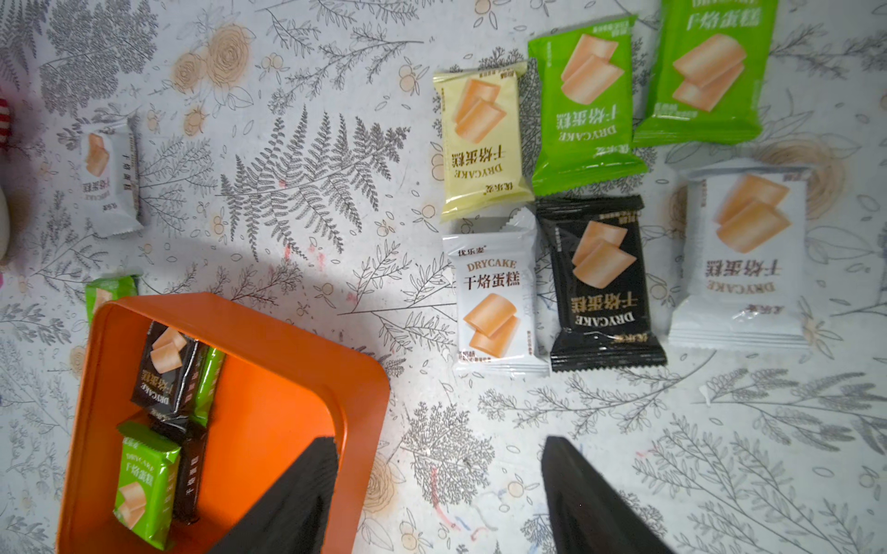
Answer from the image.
How far is the green packet seen at 145,480 displaced sideways from the gripper fingers? Answer: 209 mm to the left
gap between jaw tips and the black packet seen at 166,364? Answer: 225 mm
